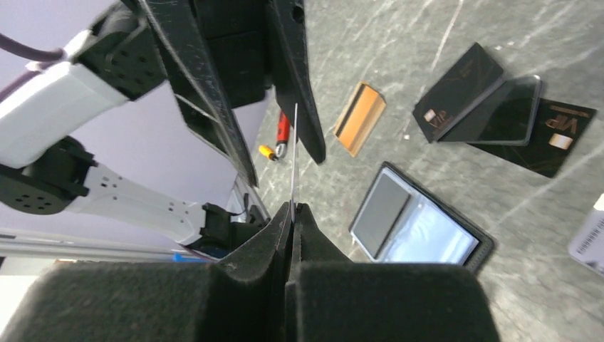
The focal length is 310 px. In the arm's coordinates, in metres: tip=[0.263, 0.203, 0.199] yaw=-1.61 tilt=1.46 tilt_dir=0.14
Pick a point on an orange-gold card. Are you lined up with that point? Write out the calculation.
Orange-gold card: pixel (361, 113)
Spot straight below the gripper: (510, 254)
Gap right in the picture ≈ -0.131 m
Gap up in the picture ≈ 0.215 m
Picture right, in the arm's axes = (cos(yaw), sin(yaw)) = (cos(-1.61), sin(-1.61)) = (-0.039, -0.999)
Picture up, in the arm's axes = (-sin(yaw), cos(yaw)) = (0.999, -0.039)
Move = gap right × picture right + gap up × picture up = -0.131 × (-0.039, -0.999) + 0.215 × (0.999, -0.039) = (0.220, 0.122) m
New position = tip + move = (0.263, 0.203) + (0.220, 0.122) = (0.483, 0.325) m
Length of the move = √(0.220² + 0.122²) = 0.252 m
Lined up (within 0.02 m)? 0.252 ≥ 0.02, so no
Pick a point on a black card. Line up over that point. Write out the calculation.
Black card: pixel (472, 78)
Spot straight below the gripper: (510, 254)
Gap right in the picture ≈ 0.020 m, after correcting for the viewing angle (in raw pixels, the point is left of the landing spot)
Gap up in the picture ≈ 0.157 m
Picture right, in the arm's axes = (cos(yaw), sin(yaw)) = (cos(-1.61), sin(-1.61)) = (-0.039, -0.999)
Picture up, in the arm's axes = (-sin(yaw), cos(yaw)) = (0.999, -0.039)
Move = gap right × picture right + gap up × picture up = 0.020 × (-0.039, -0.999) + 0.157 × (0.999, -0.039) = (0.156, -0.026) m
New position = tip + move = (0.263, 0.203) + (0.156, -0.026) = (0.419, 0.177) m
Length of the move = √(0.156² + (-0.026)²) = 0.158 m
Already lined up (within 0.02 m)? 0.158 ≥ 0.02, so no
